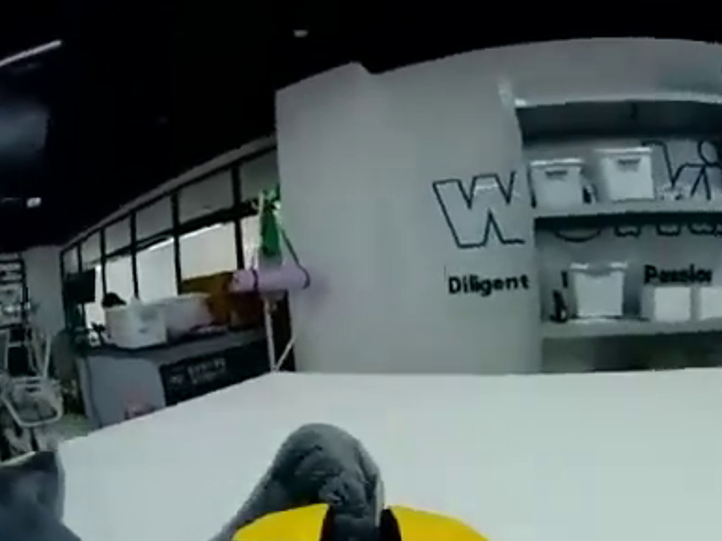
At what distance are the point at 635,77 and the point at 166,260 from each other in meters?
4.972

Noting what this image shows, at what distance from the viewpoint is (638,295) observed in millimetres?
1980

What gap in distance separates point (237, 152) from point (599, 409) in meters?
3.993

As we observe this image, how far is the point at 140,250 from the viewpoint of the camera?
182.24 inches

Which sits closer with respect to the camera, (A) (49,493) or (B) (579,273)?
(A) (49,493)

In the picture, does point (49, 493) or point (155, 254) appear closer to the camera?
point (49, 493)

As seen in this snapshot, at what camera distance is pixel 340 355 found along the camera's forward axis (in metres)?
2.790

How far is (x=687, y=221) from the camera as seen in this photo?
1.827 metres

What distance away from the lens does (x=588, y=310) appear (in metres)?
1.765

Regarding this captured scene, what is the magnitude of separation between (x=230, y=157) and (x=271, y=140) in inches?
21.18

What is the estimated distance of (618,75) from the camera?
2002 millimetres

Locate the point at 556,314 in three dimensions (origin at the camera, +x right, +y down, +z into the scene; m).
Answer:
(1.027, 0.206, 1.881)

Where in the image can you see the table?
(657, 472)

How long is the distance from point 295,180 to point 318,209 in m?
0.311

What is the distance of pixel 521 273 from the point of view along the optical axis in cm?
233.4

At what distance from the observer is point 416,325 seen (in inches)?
102.67

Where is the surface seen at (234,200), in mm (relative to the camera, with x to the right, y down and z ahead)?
(-1302, -746, 3903)

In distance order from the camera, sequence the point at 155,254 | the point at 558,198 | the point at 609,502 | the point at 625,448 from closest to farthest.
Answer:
the point at 609,502 → the point at 625,448 → the point at 558,198 → the point at 155,254
